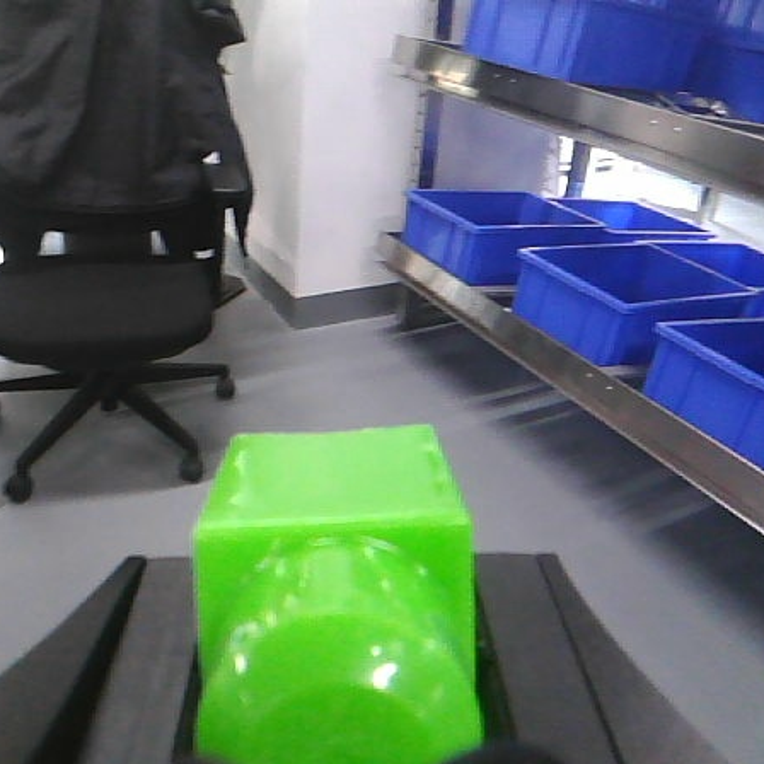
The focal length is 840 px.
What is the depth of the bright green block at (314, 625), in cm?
9.4
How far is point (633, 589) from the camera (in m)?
1.707
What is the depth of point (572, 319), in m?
1.829
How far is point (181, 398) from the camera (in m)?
2.220
